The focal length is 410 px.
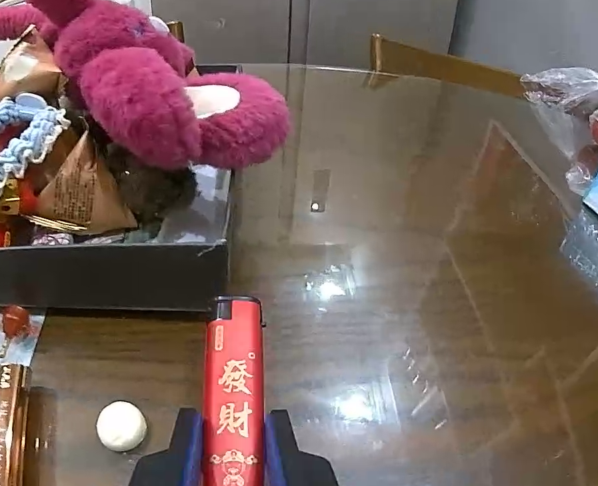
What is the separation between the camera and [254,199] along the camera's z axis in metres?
0.244

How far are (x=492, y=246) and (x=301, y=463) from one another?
200mm

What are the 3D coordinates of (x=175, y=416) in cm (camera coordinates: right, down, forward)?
(-4.7, 6.6, 14.1)

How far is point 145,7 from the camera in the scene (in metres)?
1.301

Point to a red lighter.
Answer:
(234, 412)

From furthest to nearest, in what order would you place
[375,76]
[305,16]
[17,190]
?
[305,16]
[375,76]
[17,190]

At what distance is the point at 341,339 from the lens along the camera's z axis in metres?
0.177

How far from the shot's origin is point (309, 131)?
315mm

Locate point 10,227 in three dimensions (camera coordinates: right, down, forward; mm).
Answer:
(-140, -13, 166)

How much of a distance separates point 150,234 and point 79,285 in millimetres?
50

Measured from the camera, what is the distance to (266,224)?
22.7cm

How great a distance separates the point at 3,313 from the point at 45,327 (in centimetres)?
2.2

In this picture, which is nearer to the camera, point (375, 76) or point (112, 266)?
point (112, 266)

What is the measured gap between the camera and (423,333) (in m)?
0.184

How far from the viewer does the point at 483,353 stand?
18.0 cm

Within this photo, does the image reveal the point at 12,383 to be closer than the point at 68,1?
Yes

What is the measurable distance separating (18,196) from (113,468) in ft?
0.425

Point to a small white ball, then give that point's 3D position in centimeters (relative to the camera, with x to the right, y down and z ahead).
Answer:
(121, 427), at (-6.3, 6.5, 12.5)

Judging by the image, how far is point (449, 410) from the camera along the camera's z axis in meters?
0.156
